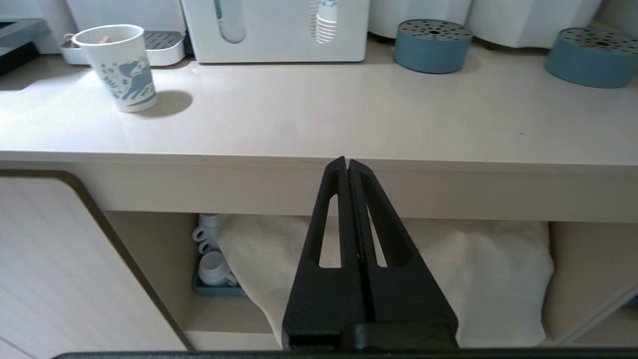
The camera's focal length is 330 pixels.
Operator: Depth of the spot at pixel (311, 165) from the viewer? Answer in a sentence.
Robot: The distance between the lens and the spot at pixel (311, 165) is 355 mm.
Operator: What's the camera-distance offset of the spot at pixel (152, 341) beyond the spot at pixel (354, 62)? Answer in a sentence.
Robot: Measured from the camera, the spot at pixel (152, 341) sits behind the spot at pixel (354, 62) by 157 mm.
Operator: What distance separates the spot at pixel (488, 292) from the camera? Answer in a sentence.
Robot: Judging by eye, the spot at pixel (488, 292) is 660 mm from the camera.
Operator: the spot at pixel (203, 279) or the spot at pixel (270, 112) nearer to camera
Answer in a sentence.
Robot: Of the spot at pixel (203, 279) and the spot at pixel (270, 112), the camera is closer to the spot at pixel (270, 112).
Operator: The spot at pixel (256, 320) is how far from the camera? Answer in a sentence.
Robot: Measured from the camera, the spot at pixel (256, 320) is 708 mm away.
Operator: How far is the spot at pixel (354, 62) from the spot at pixel (488, 292)? Answer in a sentence.
Robot: As the crow flies, the spot at pixel (354, 62) to the spot at pixel (488, 292) is 528 mm.
